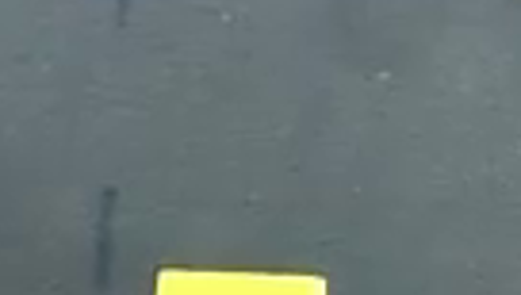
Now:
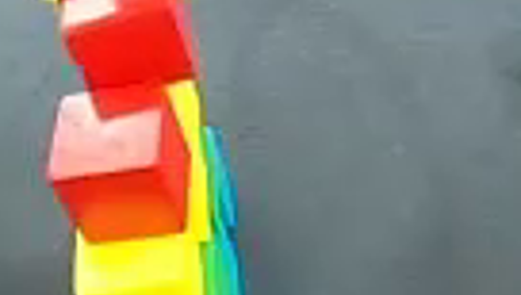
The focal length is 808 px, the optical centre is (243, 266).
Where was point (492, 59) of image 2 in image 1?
out of view
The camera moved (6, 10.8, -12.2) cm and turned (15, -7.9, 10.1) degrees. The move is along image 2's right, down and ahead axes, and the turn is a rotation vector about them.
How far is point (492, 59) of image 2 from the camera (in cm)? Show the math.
In image 1: out of view, so can't triangulate
Depth by eye ≈ 35.0 cm
